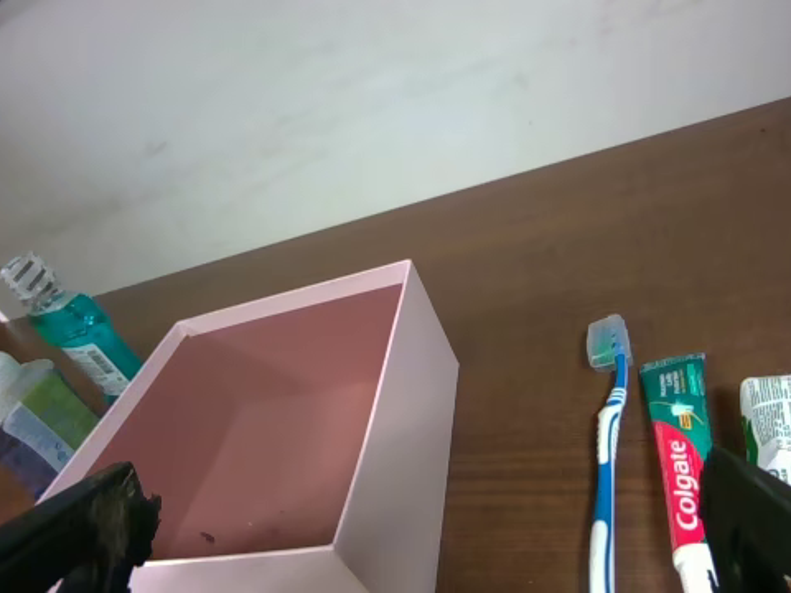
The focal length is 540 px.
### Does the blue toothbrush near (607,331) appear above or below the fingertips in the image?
above

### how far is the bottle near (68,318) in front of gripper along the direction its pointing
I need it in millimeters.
299

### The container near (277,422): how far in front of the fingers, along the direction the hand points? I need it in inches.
10.2

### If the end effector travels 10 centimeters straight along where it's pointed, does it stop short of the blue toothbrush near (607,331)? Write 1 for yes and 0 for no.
1

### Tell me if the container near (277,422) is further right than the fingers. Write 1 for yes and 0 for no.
0

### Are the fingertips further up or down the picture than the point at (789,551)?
up

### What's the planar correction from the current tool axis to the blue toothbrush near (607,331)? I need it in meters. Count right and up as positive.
0.127, -0.087

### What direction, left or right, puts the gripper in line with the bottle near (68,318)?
left

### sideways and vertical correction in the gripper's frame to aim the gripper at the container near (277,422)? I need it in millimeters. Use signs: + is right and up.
-95, -189

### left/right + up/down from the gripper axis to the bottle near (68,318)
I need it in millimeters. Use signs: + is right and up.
-263, -120

